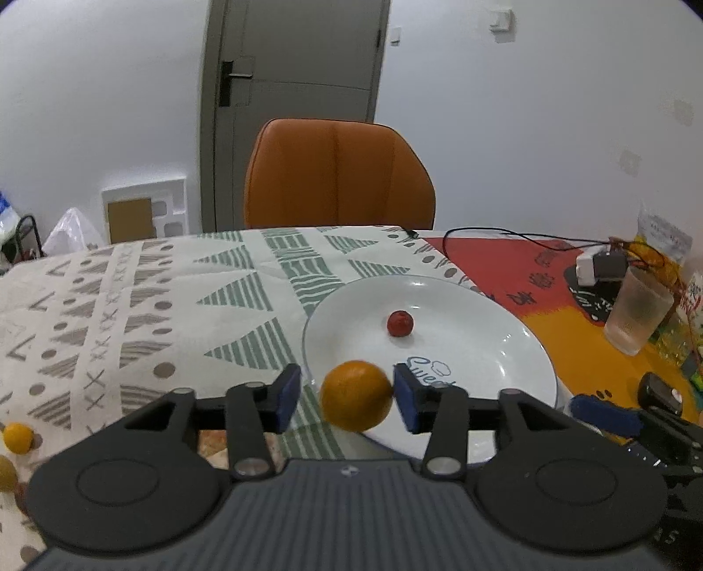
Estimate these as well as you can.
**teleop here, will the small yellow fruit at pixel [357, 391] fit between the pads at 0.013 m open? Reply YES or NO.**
NO

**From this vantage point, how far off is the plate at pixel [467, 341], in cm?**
30 cm

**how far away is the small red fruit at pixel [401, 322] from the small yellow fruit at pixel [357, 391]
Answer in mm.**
166 mm

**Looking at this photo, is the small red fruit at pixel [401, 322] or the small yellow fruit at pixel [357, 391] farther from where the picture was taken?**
the small red fruit

